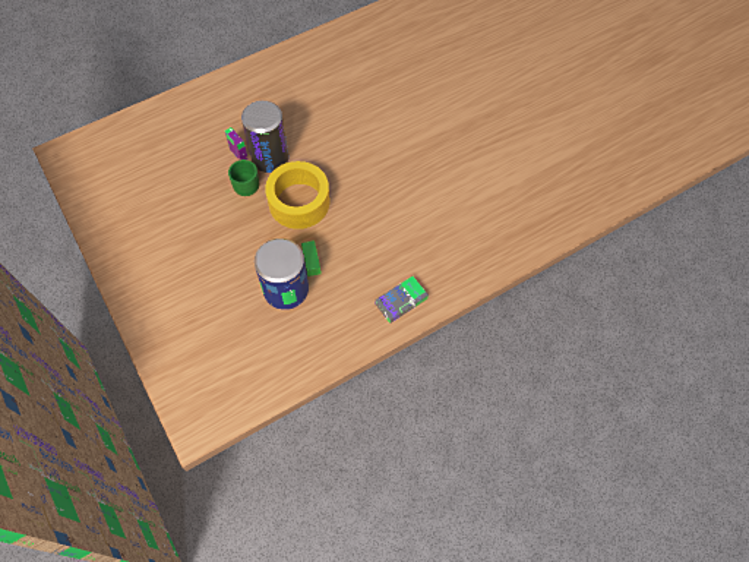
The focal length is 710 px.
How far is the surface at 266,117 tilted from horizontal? about 1 degree
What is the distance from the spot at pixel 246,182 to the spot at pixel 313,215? about 13 cm
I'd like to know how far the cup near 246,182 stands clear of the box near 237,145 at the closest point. about 2 cm
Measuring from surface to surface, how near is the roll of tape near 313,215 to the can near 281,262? about 8 cm
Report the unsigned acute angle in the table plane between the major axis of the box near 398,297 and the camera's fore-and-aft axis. about 53 degrees
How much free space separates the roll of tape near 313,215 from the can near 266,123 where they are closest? about 2 cm
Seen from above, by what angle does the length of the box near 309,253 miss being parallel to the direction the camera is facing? about 14 degrees
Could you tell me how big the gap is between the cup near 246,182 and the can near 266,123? about 1 cm
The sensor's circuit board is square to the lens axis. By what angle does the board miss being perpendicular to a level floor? about 64 degrees
